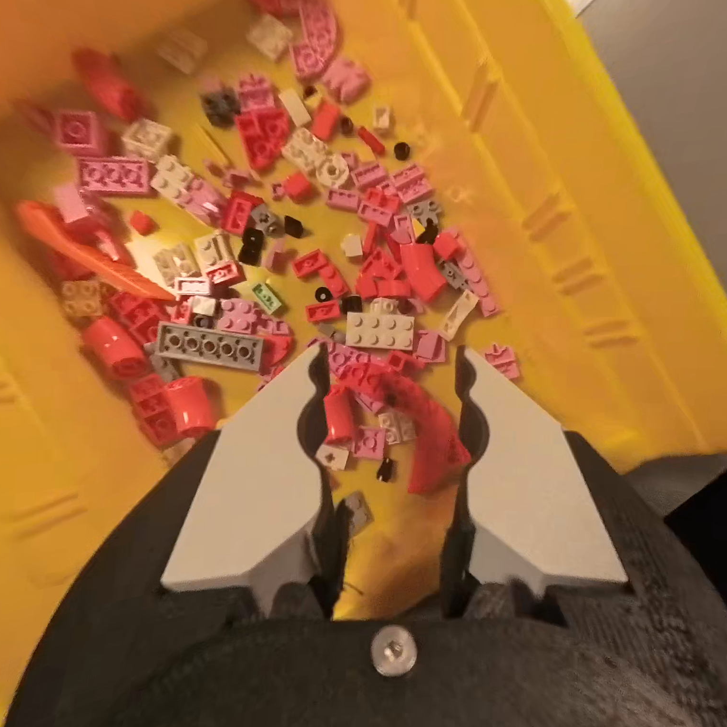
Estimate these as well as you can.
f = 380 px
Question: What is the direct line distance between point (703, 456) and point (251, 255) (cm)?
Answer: Around 25.6 cm

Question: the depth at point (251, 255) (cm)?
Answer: Around 19.5 cm

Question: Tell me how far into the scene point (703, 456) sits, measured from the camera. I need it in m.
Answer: Around 0.187 m

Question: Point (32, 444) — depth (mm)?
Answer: Around 145 mm

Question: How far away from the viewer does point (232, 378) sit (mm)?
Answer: Around 196 mm

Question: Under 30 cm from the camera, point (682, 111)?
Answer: Yes

